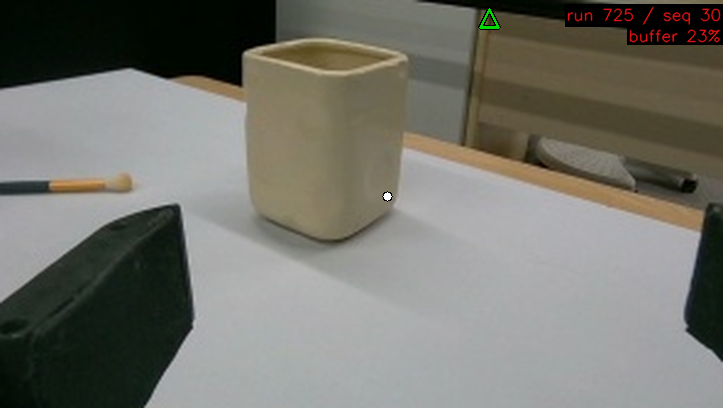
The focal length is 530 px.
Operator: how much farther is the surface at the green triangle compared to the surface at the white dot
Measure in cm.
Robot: around 110.4 cm
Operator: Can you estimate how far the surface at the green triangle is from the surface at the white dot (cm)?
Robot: around 126.6 cm
